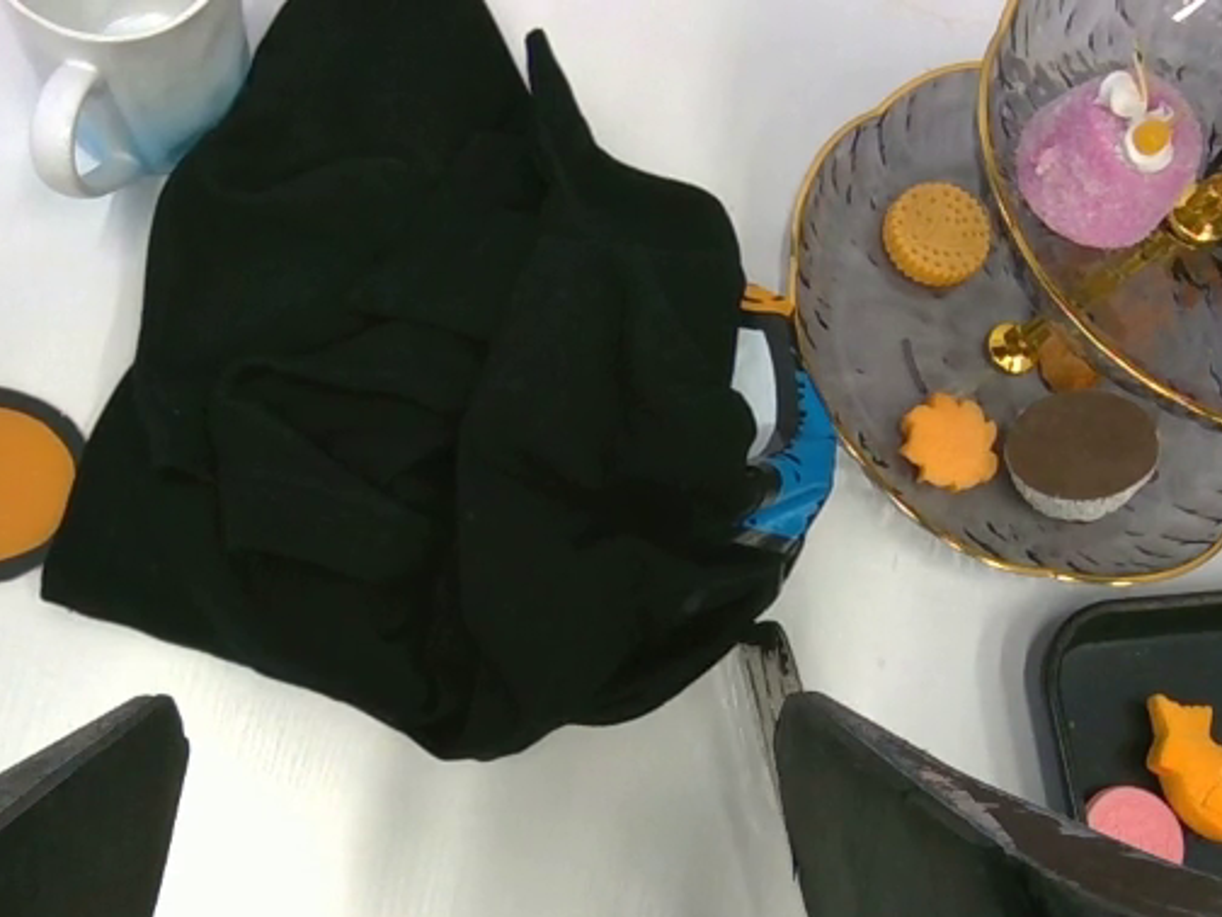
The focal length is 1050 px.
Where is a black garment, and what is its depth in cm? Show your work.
Position in the image: (408, 503)
Edge pixels: (347, 699), (579, 116)
Span in pixels = sqrt((579 - 347)^2 + (699 - 116)^2) = 627 px
True span ≈ 24.8 cm
Depth = focal length * true span / span in pixels = 1050 * 24.8 / 627 = 41.5 cm
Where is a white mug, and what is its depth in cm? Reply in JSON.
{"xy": [144, 59], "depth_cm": 37.6}
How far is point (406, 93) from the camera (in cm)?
44.6
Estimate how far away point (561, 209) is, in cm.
39.0
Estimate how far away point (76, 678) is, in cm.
39.8
